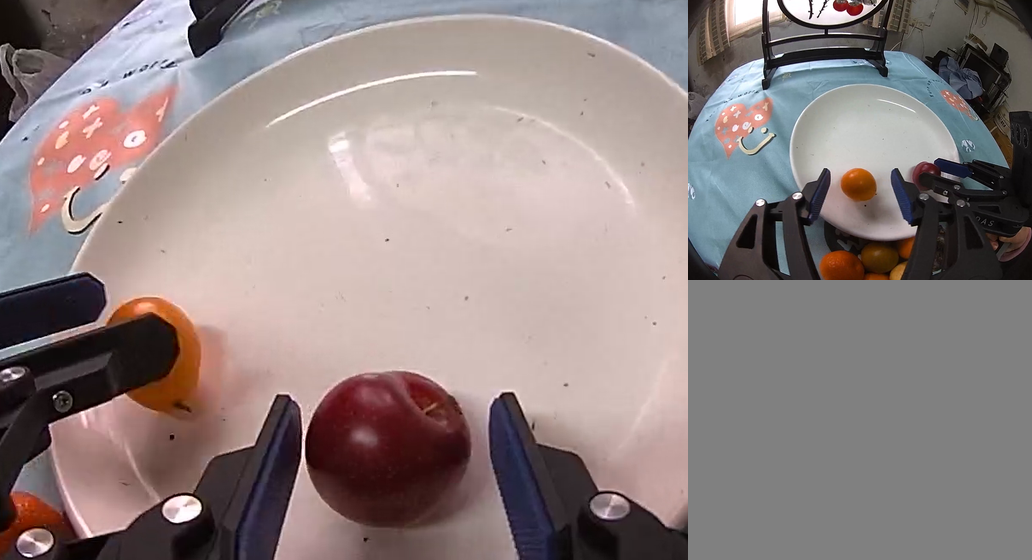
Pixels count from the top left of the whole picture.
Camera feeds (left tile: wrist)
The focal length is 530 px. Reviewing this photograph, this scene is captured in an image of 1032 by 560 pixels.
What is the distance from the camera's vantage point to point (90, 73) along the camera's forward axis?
18.99 inches

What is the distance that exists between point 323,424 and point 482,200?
0.109m

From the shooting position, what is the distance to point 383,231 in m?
0.197

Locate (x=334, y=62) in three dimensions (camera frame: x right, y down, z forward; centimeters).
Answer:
(-0.6, -10.6, 24.2)

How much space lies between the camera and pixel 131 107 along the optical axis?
37.0 centimetres

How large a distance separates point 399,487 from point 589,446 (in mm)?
55

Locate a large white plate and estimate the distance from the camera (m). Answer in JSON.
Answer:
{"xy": [449, 197], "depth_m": 0.194}

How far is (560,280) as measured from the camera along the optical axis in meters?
0.156

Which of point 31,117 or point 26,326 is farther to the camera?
point 31,117

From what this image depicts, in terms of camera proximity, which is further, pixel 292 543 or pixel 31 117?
pixel 31 117

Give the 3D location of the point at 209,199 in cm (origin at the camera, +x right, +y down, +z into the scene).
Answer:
(-6.5, -3.8, 24.3)

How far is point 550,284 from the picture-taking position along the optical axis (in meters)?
0.156

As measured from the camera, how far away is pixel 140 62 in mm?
444

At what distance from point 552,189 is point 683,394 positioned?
9.2 centimetres

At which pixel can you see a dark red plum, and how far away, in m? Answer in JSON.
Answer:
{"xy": [389, 449], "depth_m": 0.108}

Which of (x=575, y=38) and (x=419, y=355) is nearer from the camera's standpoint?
(x=419, y=355)

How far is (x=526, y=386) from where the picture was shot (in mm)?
141

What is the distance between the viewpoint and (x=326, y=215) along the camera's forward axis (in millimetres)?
214

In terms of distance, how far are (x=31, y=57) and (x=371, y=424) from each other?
1255 millimetres

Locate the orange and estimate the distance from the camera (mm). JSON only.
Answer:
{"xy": [185, 375], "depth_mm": 167}
